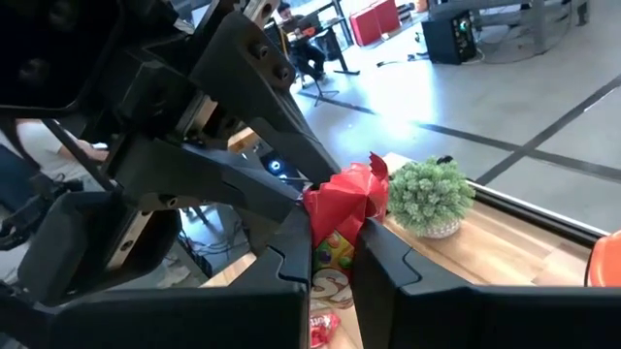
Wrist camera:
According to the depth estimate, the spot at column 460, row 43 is 325 cm from the camera.
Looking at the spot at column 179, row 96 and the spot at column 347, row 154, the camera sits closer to the spot at column 179, row 96.
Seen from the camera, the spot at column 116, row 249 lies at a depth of 13 cm.
